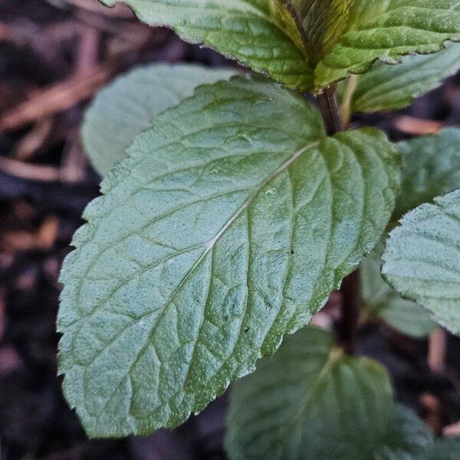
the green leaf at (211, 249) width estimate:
3.6 cm
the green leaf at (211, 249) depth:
13.9 cm
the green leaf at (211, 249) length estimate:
5.5 cm
